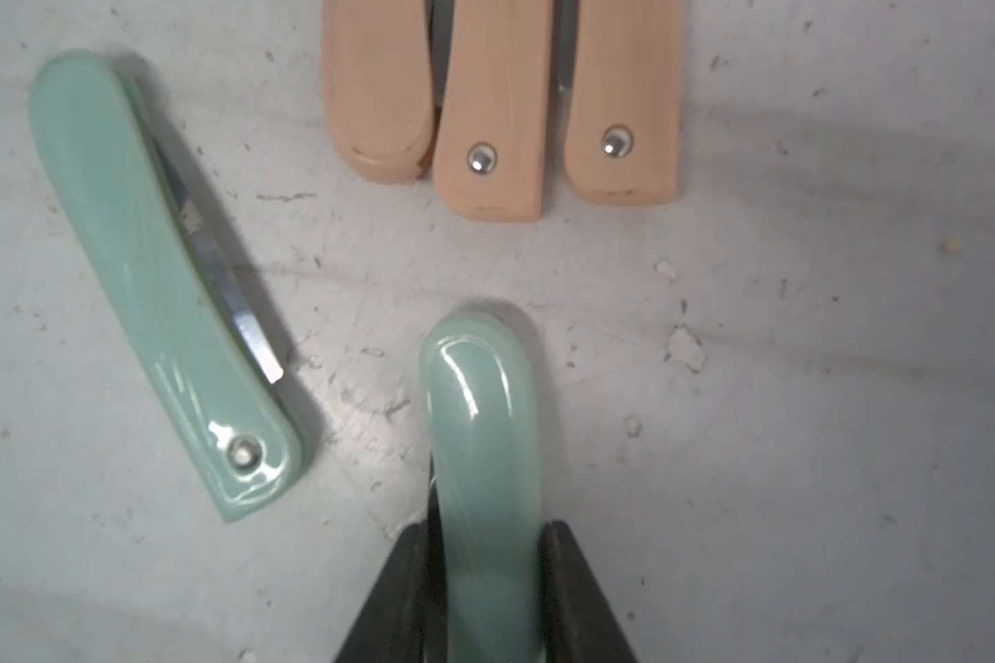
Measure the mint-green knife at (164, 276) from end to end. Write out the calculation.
True size ≈ 9.4 cm
Endpoints: (51, 60), (278, 494)
Size in pixels = √((278 - 51)² + (494 - 60)²) = 490 px
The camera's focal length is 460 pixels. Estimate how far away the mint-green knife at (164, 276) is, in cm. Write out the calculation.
Distance from the camera = focal length · true size / size in pixels = 460 · 9.4 / 490 = 8.8 cm
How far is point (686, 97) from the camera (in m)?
0.094
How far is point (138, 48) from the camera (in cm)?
10.2
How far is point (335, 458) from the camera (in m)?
0.099
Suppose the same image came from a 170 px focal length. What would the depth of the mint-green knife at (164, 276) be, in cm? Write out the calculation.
Distance from the camera = focal length · true size / size in pixels = 170 · 9.4 / 490 = 3.3 cm
